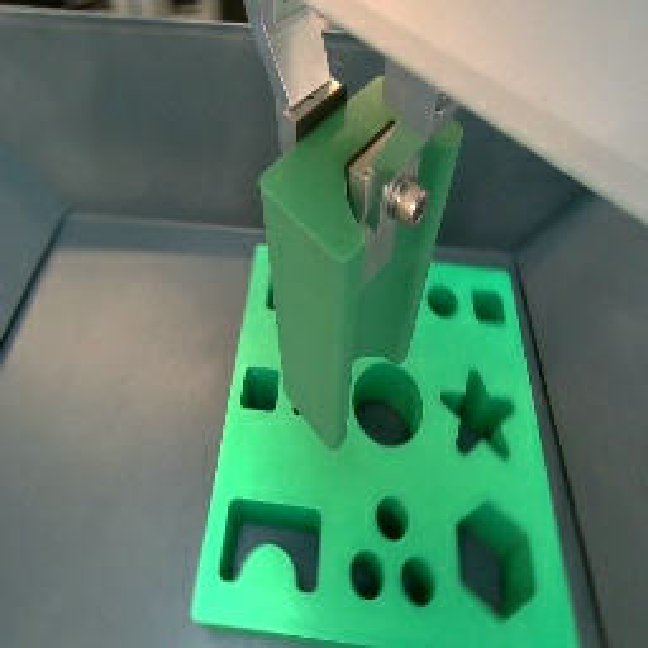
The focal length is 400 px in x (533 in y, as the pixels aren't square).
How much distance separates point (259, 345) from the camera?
1.023 ft

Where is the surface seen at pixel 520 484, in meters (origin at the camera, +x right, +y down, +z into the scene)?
(0.139, 0.083, 0.268)

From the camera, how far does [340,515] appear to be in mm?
257

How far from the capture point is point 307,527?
285mm

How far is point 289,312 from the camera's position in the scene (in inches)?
5.56

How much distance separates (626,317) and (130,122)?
0.46 metres

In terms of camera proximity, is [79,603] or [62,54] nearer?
[79,603]

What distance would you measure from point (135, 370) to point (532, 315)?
380 mm

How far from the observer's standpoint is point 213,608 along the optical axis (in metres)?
0.23

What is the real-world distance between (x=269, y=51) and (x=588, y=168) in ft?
0.28

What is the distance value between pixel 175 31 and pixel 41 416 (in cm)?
27.4

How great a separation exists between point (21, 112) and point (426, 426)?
17.15 inches

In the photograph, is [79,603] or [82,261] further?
[82,261]

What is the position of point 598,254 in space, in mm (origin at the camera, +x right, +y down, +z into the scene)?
(248, -46, 344)

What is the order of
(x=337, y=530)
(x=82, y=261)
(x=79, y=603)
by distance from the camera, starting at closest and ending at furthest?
(x=337, y=530) → (x=79, y=603) → (x=82, y=261)

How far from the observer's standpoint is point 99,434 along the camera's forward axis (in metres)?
0.33

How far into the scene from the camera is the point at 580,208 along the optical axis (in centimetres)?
37.2

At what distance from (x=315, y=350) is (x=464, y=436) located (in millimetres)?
229

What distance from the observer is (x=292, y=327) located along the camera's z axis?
0.477ft

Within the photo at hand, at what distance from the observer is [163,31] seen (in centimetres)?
34.1

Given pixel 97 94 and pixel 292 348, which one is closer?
pixel 292 348

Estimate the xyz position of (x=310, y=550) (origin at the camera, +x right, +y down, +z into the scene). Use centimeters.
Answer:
(-0.5, 12.4, 28.6)

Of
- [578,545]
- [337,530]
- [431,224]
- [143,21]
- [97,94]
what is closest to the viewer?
[431,224]
